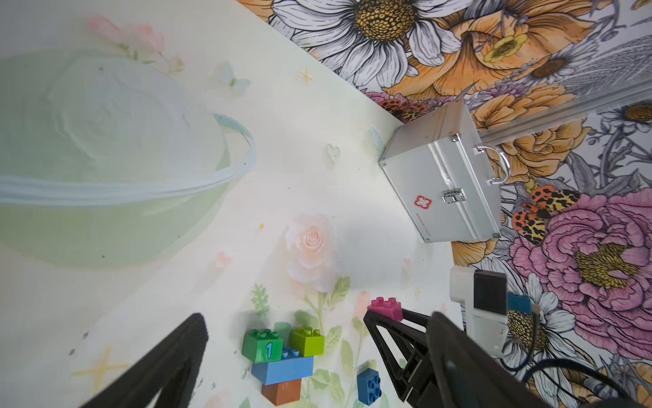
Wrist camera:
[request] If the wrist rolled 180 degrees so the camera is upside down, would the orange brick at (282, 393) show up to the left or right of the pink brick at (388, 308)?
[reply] Right
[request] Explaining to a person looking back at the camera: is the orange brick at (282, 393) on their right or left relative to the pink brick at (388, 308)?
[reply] Right
